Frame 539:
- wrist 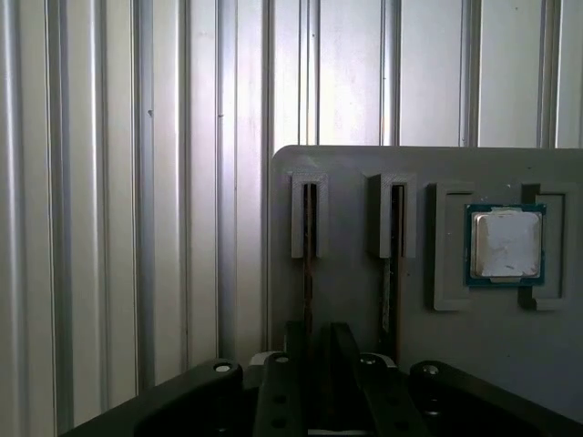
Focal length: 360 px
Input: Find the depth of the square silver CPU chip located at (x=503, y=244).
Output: around 15.7 cm
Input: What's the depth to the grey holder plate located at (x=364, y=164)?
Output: around 16.5 cm
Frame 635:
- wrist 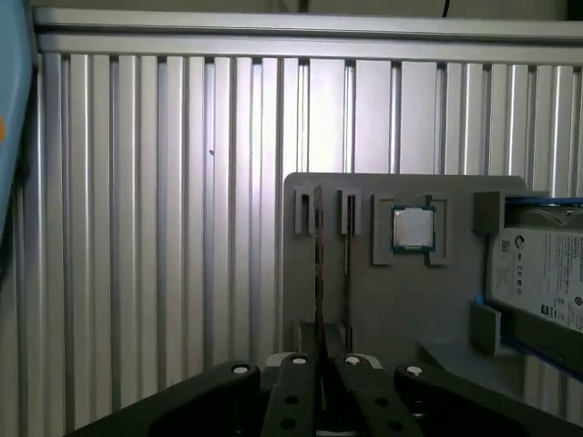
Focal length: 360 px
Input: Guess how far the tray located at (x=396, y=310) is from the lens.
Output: around 30.2 cm
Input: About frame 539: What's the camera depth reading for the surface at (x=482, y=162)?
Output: around 16.6 cm
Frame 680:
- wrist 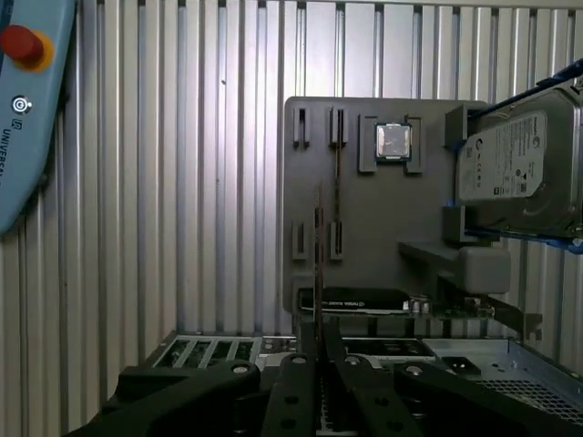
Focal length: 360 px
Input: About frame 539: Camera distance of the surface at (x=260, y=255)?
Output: around 17.5 cm
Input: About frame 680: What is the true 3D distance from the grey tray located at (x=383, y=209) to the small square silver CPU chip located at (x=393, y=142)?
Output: around 6.6 cm
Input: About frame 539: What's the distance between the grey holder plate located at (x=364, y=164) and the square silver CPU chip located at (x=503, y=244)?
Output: around 7.0 cm
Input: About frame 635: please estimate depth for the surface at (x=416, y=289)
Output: around 30.2 cm
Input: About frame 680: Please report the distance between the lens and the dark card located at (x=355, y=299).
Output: around 29.3 cm
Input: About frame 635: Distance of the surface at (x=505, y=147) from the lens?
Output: around 30.9 cm
